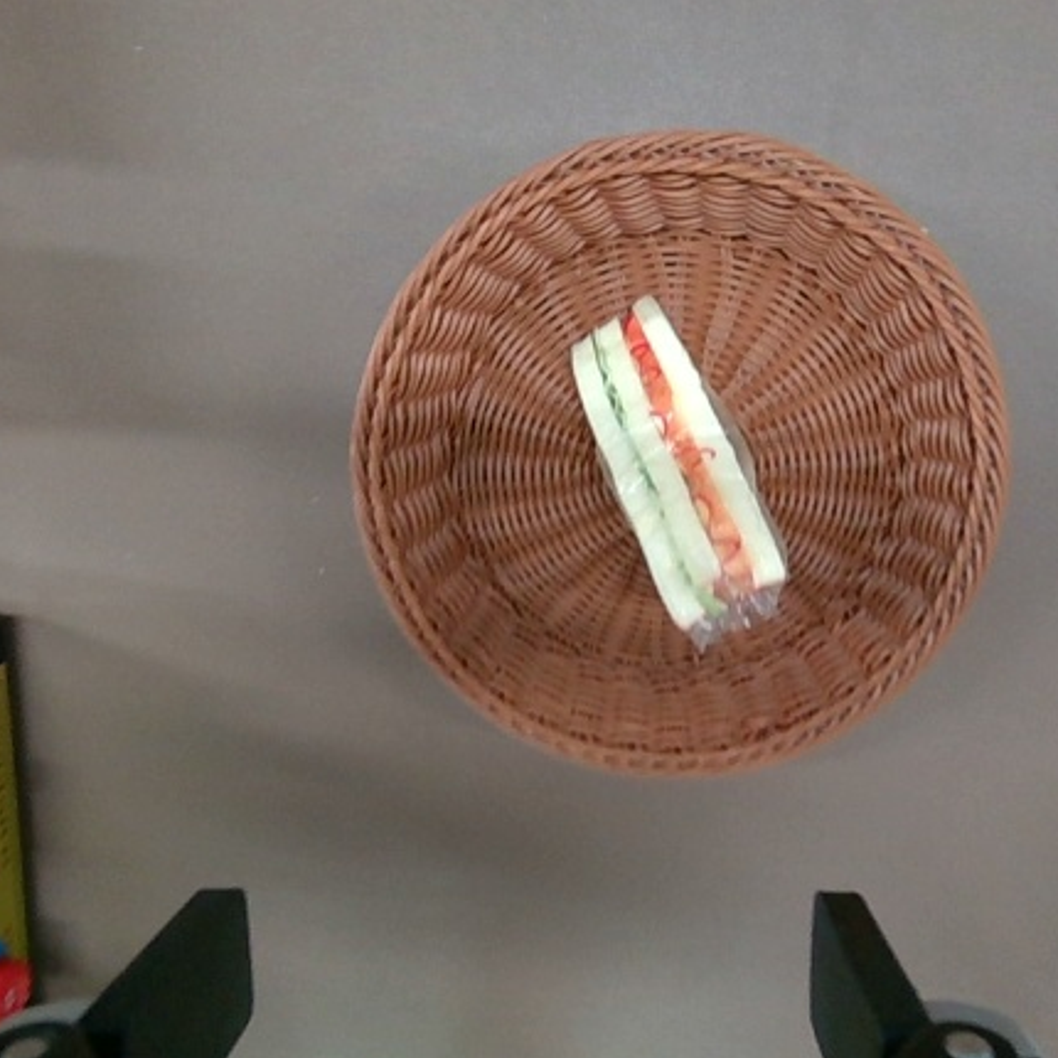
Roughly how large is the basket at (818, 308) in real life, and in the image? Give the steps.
Actual size ≈ 28.8 cm
Opposite edges: (353, 452), (1005, 452)
Apparent size = 1005 - 353 = 652 px
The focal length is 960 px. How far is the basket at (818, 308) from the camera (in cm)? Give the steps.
Distance from the camera = focal length × actual size / apparent size = 960 × 28.8 / 652 = 42.4 cm
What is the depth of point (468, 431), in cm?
46.7
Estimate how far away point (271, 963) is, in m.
0.59
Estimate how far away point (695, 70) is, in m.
0.42
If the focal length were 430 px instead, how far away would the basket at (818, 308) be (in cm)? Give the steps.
Distance from the camera = focal length × actual size / apparent size = 430 × 28.8 / 652 = 19.0 cm
